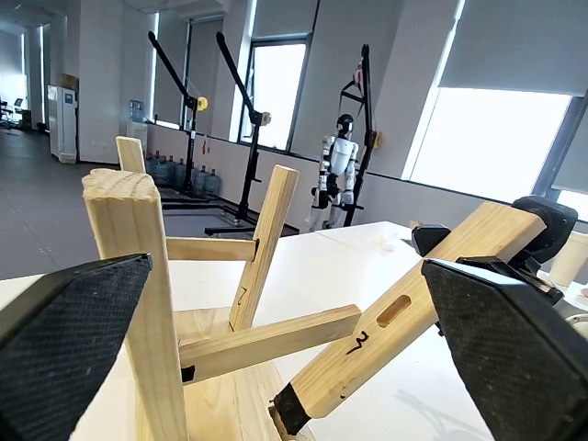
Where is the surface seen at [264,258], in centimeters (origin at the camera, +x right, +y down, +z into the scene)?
(-3.1, 1.9, 28.7)

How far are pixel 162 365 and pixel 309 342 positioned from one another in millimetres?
90

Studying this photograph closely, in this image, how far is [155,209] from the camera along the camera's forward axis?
10.6 cm

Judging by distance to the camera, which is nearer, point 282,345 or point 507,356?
point 507,356

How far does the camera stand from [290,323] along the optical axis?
0.182 m

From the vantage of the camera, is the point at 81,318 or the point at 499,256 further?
the point at 499,256

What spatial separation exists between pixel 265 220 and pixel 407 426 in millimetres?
270

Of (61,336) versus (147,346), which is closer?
(61,336)

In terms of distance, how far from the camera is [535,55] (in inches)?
73.90

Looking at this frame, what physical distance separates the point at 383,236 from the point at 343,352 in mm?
914

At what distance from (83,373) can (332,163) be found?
2144 mm

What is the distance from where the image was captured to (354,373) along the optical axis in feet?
0.646

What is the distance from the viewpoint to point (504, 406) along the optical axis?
62 mm

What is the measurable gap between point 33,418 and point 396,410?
355 millimetres

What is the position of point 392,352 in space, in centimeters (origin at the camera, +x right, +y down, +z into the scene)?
(6.9, 7.8, 19.4)

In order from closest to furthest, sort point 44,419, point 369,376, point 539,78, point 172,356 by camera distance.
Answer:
point 44,419, point 172,356, point 369,376, point 539,78

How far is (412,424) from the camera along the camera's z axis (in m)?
0.310

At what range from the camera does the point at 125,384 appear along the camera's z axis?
0.882 feet

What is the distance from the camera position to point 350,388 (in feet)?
0.658

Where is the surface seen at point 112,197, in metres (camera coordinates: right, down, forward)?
(-0.064, -0.015, 0.099)

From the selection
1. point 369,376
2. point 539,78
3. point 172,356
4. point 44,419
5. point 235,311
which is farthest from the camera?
point 539,78

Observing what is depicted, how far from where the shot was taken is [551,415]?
0.170 feet
